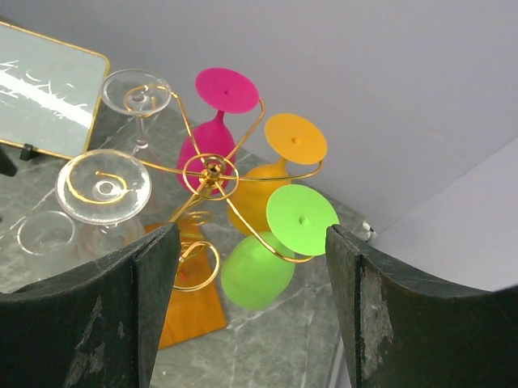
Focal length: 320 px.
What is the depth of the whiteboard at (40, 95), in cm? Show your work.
Actual size ≈ 20.0 cm
Edges: (28, 143), (56, 40)
Size in pixels = √((56 - 28)² + (143 - 40)²) = 107 px
Depth = focal length · actual size / size in pixels = 320 · 20.0 / 107 = 59.8 cm
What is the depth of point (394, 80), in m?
0.53
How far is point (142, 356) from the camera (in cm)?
10.8
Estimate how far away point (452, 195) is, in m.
0.59
